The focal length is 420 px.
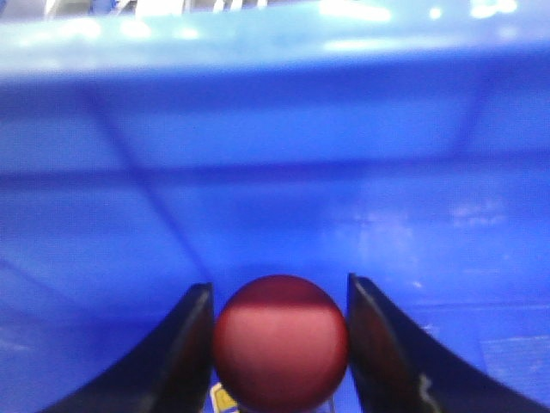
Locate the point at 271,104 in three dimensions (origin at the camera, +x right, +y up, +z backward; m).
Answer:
(-0.001, 0.017, -0.078)

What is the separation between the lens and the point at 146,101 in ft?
0.25

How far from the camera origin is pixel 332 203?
0.364 ft

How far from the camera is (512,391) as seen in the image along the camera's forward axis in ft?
0.21

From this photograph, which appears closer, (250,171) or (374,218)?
(250,171)

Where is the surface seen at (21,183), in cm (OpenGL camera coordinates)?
(-5.8, 0.3, -9.7)

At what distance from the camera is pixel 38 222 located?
0.366 feet

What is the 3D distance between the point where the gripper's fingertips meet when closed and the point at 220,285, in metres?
0.05

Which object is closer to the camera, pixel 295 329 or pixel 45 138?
pixel 45 138

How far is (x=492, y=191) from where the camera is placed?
0.362ft

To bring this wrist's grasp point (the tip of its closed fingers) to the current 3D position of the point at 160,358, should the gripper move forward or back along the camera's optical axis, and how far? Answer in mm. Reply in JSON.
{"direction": "back", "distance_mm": 39}

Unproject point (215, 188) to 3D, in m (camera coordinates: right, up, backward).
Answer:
(-0.015, 0.002, -0.102)

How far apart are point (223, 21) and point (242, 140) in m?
0.02

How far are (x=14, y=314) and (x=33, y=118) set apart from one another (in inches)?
5.75

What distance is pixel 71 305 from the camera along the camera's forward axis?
18.2 centimetres

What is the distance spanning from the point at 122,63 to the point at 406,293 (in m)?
0.14

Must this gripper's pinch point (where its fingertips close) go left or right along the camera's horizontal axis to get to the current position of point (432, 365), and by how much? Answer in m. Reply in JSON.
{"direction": "right", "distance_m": 0.026}

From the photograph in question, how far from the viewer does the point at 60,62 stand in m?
0.07

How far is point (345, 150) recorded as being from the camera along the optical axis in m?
0.09

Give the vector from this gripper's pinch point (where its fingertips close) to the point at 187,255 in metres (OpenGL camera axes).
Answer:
(-0.030, 0.013, -0.020)

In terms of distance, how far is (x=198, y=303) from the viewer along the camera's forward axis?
0.10m

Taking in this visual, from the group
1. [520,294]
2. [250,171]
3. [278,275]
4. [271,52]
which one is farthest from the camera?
[520,294]

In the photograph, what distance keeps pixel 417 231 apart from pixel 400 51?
0.07 meters

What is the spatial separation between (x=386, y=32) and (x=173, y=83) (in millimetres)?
37

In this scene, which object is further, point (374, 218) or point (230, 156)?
point (374, 218)

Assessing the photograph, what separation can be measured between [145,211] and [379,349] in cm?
6.6

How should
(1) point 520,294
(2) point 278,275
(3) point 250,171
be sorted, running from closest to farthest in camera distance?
(3) point 250,171
(2) point 278,275
(1) point 520,294
